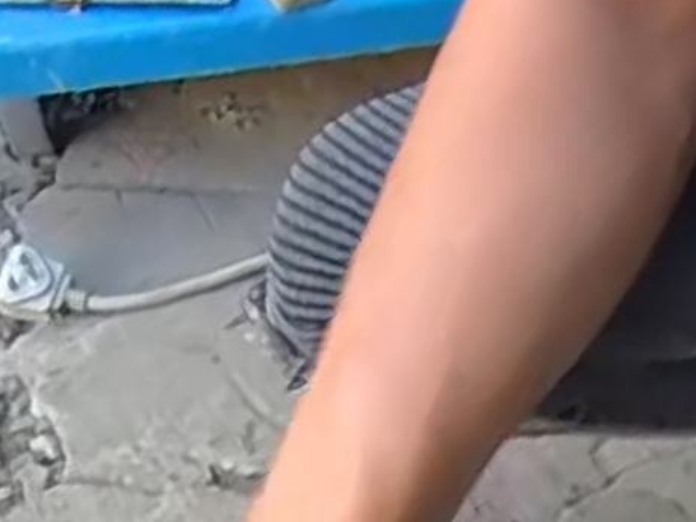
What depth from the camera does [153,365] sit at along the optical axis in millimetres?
762

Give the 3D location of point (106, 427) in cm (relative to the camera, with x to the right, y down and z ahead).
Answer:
(-14.5, 9.9, 72.4)

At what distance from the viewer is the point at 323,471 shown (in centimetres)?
37.7

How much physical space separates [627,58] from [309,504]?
0.548ft

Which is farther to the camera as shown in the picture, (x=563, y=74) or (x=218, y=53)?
(x=218, y=53)

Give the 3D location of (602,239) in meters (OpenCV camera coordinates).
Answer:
(0.079, -0.007, 0.383)

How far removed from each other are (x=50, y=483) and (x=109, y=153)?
1.071 ft

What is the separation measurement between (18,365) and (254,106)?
0.32 m

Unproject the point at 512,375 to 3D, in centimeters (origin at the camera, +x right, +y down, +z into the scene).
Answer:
(5.0, 3.5, 38.3)

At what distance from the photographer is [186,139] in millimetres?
958

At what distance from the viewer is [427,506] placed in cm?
37.8

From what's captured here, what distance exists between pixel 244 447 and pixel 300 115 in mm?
355

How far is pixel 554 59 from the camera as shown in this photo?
36.8cm

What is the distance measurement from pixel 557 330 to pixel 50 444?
0.42m

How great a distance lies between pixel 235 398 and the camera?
28.89 inches

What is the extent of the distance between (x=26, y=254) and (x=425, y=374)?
0.46m

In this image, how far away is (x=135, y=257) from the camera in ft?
2.71

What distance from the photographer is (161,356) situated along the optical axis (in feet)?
2.52

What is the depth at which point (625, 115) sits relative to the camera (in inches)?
14.73
